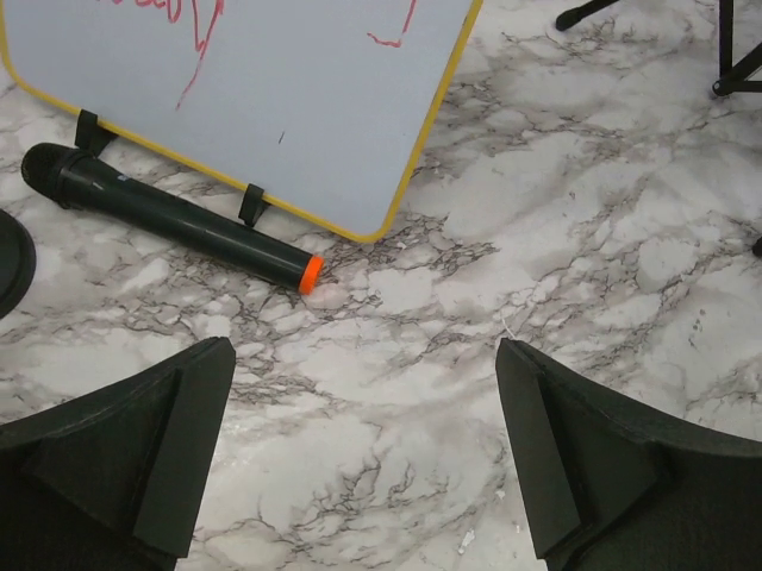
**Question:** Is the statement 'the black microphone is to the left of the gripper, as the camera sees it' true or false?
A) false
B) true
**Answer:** B)

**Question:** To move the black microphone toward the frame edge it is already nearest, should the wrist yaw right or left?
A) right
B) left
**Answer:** A)

